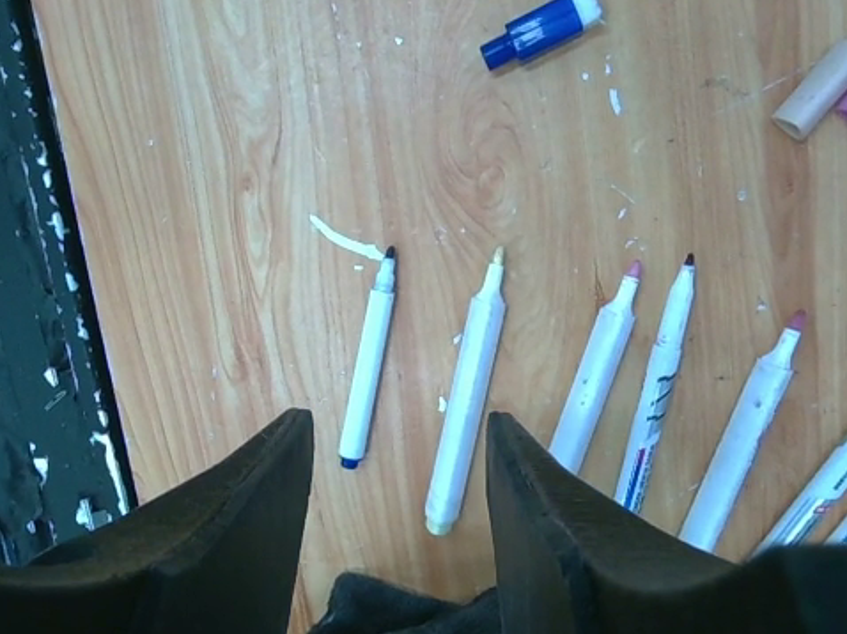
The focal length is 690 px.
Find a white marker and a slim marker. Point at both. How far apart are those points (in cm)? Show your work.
White marker: at (486, 312), depth ~ 24.7 cm
Slim marker: at (380, 312), depth ~ 25.8 cm
Gap across the image ~ 3.9 cm
Depth gap = 25.8 - 24.7 = 1.1 cm
Total distance = sqrt(gap across the image**2 + depth gap**2) = sqrt(3.9**2 + 1.1**2) = 4.1 cm
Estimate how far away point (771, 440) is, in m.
0.249
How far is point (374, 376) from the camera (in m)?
0.265
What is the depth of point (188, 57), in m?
0.256
